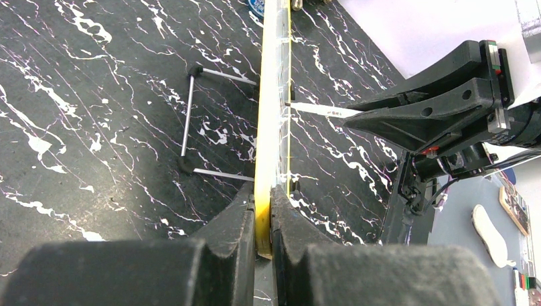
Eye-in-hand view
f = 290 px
From this vantage point, how far off is pixel (343, 32)? [centimeters]
Answer:
Somewhere near 67.1 centimetres.
From this vantage point, how far off is pixel (520, 254)? [centimeters]
Answer:
Somewhere near 79.9 centimetres.
From this vantage point, how far off is pixel (92, 104)? [centimeters]
Answer:
Somewhere near 31.7 centimetres.
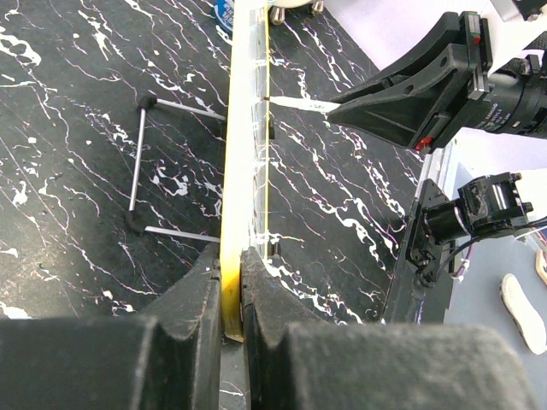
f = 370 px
From this vantage point, how far off is pixel (23, 360)? [centimeters]
Answer:
Somewhere near 3.1 centimetres.
From this vantage point, how far off is pixel (517, 312)? [centimeters]
Answer:
Somewhere near 73.8 centimetres.
From this vantage point, how far off is pixel (134, 182)? [centimeters]
Answer:
Somewhere near 35.3 centimetres.
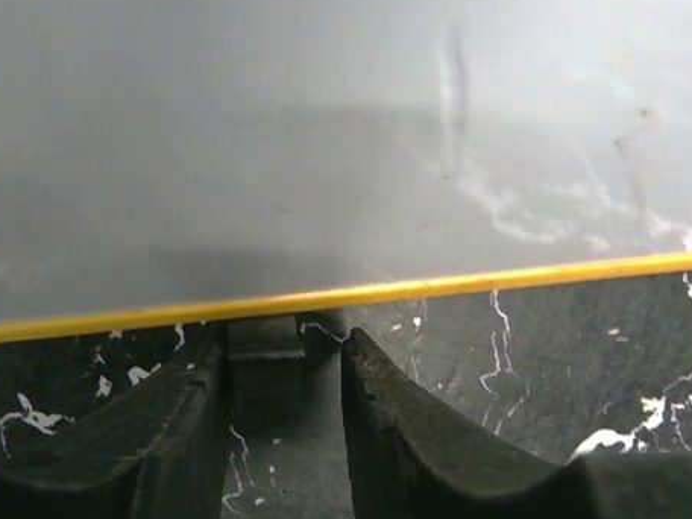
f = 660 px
From this vantage point, how far off is pixel (263, 445)? [centimeters]
Answer:
Somewhere near 15.8 centimetres.
From this vantage point, how far off is pixel (311, 415)? [centimeters]
Answer:
Somewhere near 15.9 centimetres.
From this vantage point, how far off is pixel (40, 43)? [centimeters]
Answer:
Somewhere near 12.0 centimetres.
